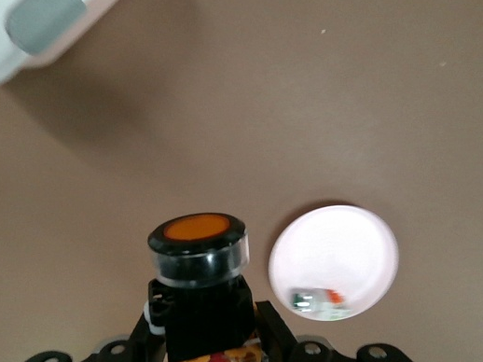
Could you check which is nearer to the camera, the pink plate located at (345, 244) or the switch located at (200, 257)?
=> The switch.
